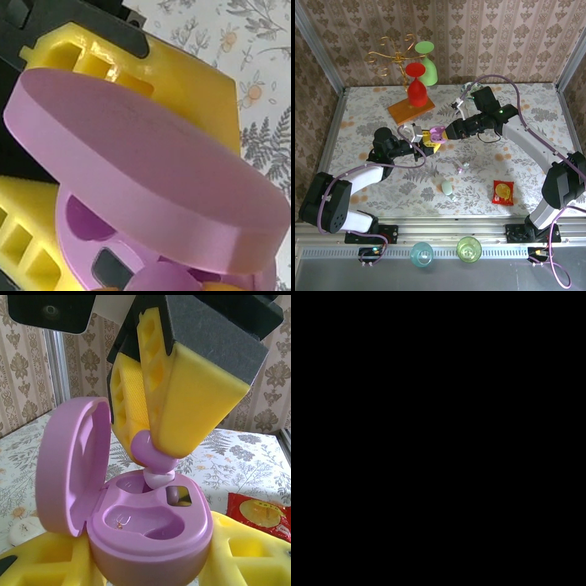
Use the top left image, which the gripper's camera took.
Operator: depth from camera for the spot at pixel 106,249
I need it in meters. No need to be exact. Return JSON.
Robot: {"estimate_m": 0.11}
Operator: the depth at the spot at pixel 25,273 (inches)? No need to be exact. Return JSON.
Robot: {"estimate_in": 5}
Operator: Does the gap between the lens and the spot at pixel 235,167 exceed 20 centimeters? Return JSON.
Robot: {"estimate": false}
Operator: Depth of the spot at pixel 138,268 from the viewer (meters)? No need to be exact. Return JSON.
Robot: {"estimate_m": 0.11}
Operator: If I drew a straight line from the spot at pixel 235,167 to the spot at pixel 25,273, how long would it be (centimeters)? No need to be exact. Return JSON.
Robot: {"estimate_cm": 7}
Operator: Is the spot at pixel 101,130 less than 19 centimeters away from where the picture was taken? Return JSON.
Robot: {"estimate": true}
